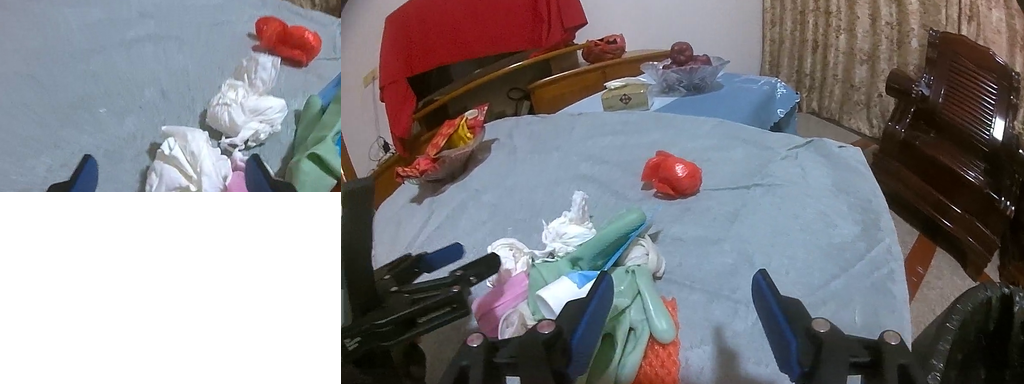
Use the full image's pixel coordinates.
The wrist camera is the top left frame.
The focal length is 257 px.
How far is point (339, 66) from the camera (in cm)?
29.1
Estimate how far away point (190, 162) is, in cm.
13.4
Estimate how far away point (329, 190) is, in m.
0.127
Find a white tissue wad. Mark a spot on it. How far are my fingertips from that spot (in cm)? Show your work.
Where the fingertips would meet: pixel (171, 162), depth ≈ 13.1 cm
White tissue wad: pixel (189, 182), depth ≈ 12.8 cm
Forward = object depth - fingertip depth = 12.8 - 13.1 = -0.3 cm
Right of the fingertips ≈ 0.9 cm
Down from the fingertips ≈ 1.0 cm
Distance = sqrt(forward^2 + right^2 + down^2) = sqrt((-0.3)^2 + 0.9^2 + 1.0^2) = 1.4 cm
